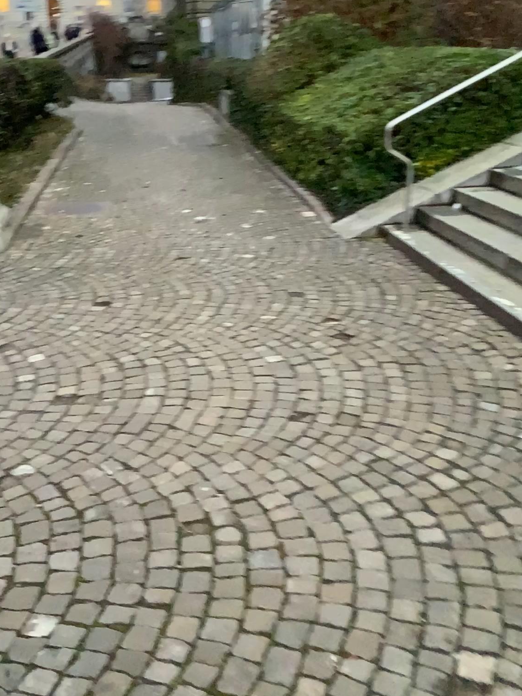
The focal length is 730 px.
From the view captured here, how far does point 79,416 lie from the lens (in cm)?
339

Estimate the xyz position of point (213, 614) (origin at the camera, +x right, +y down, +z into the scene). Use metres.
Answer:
(-0.14, 0.78, 2.17)

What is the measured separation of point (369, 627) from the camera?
2121 millimetres

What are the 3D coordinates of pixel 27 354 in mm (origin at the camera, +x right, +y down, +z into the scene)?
(-1321, 37, 4096)

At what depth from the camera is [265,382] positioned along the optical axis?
12.2 feet

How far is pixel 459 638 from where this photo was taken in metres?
2.09

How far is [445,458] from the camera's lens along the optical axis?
9.96 ft

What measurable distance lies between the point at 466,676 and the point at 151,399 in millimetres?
2009

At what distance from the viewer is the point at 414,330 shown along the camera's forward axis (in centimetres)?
441

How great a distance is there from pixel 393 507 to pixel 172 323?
223 centimetres

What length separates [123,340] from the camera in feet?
14.0

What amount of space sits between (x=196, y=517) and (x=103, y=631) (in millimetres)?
602

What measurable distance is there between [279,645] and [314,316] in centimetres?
278

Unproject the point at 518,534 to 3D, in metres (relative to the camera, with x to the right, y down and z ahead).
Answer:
(0.88, 0.64, 2.56)

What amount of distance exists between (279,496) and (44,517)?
0.86 m

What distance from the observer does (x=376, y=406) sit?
137 inches

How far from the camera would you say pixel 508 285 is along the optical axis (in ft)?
15.6
